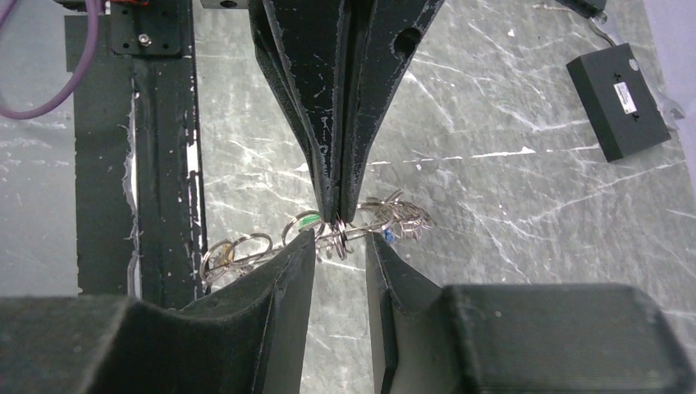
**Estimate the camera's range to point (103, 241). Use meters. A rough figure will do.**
approximately 0.36 meters

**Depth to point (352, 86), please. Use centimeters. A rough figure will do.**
approximately 10 centimeters

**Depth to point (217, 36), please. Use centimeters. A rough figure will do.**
approximately 42 centimeters

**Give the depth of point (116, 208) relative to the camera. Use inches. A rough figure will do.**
approximately 14 inches

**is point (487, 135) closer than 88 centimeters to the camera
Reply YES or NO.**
YES

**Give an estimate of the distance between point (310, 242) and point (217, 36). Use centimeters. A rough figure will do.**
approximately 38 centimeters

